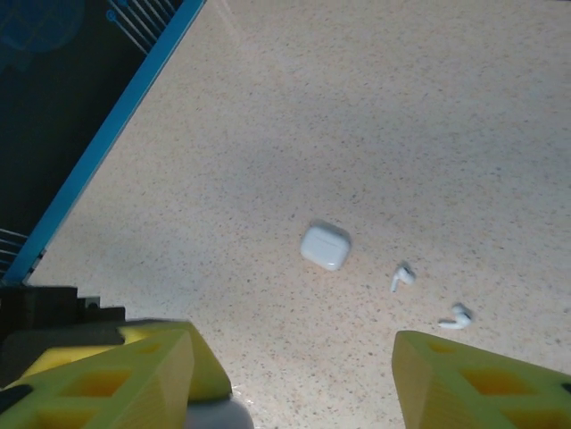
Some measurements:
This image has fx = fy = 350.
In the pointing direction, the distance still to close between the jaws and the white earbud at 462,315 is 21.0 cm.
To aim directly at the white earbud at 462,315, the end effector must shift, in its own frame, down.
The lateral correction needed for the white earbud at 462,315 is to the right.
